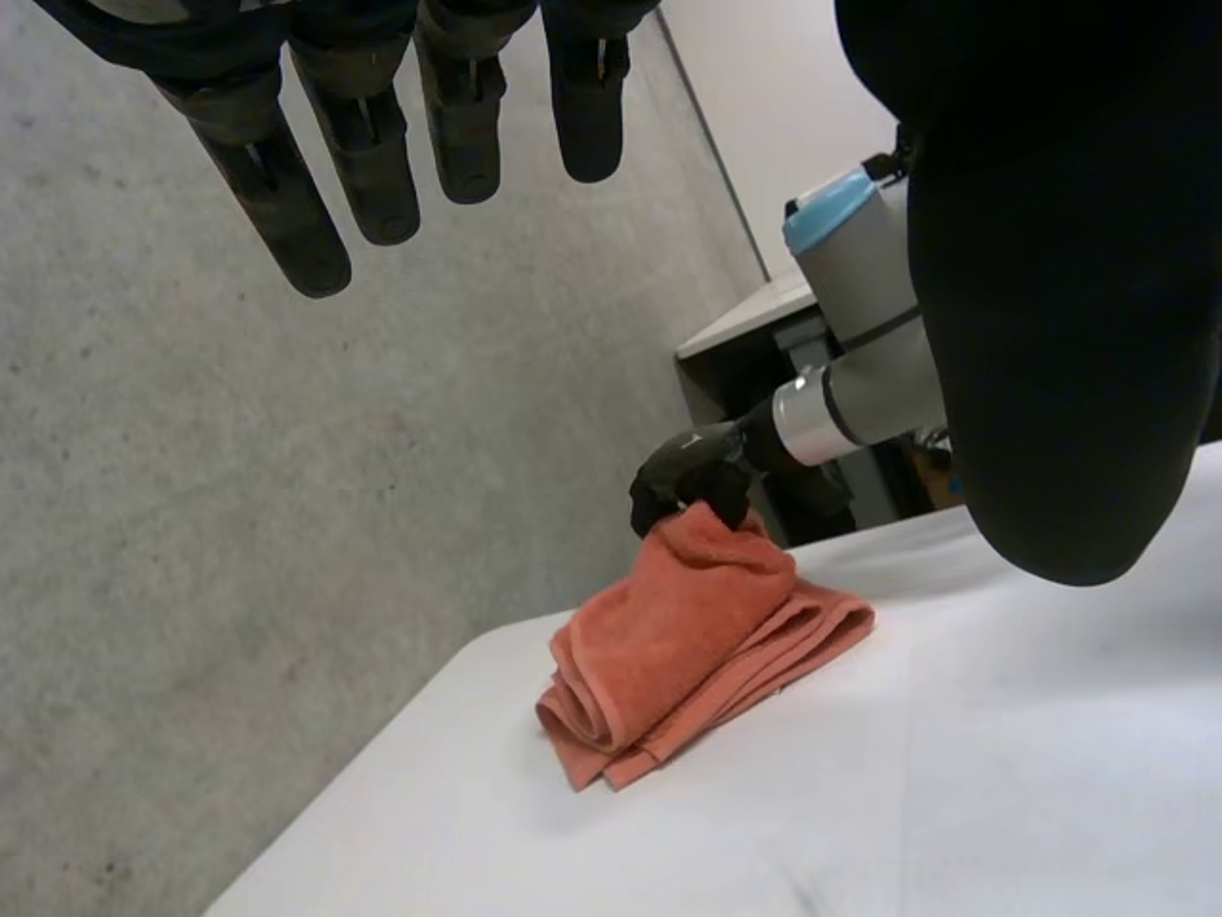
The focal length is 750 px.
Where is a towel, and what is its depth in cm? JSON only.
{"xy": [699, 640], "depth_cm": 51.8}
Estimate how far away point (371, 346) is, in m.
0.928
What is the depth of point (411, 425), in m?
0.946
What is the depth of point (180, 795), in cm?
59.7
